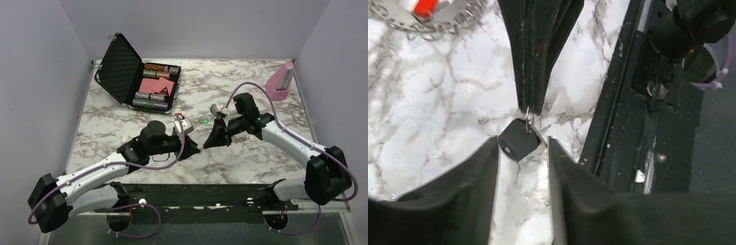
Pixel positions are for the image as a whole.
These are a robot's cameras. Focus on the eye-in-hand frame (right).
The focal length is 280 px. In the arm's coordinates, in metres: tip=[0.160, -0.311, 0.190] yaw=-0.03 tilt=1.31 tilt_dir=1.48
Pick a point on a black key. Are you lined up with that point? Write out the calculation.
Black key: at (519, 140)
Spot straight below the gripper: (517, 153)
Offset right in the picture ≈ 0.001 m
Offset up in the picture ≈ 0.007 m
Picture right, in the arm's axes = (cos(yaw), sin(yaw)) = (cos(-0.03), sin(-0.03)) = (1.000, -0.030)
Picture up, in the arm's axes = (-sin(yaw), cos(yaw)) = (0.030, 1.000)
Move = offset right × picture right + offset up × picture up = 0.001 × (1.000, -0.030) + 0.007 × (0.030, 1.000) = (0.001, 0.007) m
New position = tip + move = (0.160, -0.311) + (0.001, 0.007) = (0.161, -0.304) m
Length of the move = √(0.001² + 0.007²) = 0.007 m
Lined up (within 0.02 m)? 0.007 < 0.02, so yes
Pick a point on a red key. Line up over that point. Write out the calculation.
Red key: at (425, 3)
Spot straight below the gripper: (517, 153)
Offset right in the picture ≈ -0.099 m
Offset up in the picture ≈ 0.227 m
Picture right, in the arm's axes = (cos(yaw), sin(yaw)) = (cos(-0.03), sin(-0.03)) = (1.000, -0.030)
Picture up, in the arm's axes = (-sin(yaw), cos(yaw)) = (0.030, 1.000)
Move = offset right × picture right + offset up × picture up = -0.099 × (1.000, -0.030) + 0.227 × (0.030, 1.000) = (-0.092, 0.230) m
New position = tip + move = (0.160, -0.311) + (-0.092, 0.230) = (0.068, -0.081) m
Length of the move = √((-0.092)² + 0.230²) = 0.248 m
Lined up before the move (within 0.02 m)? 0.248 ≥ 0.02, so no
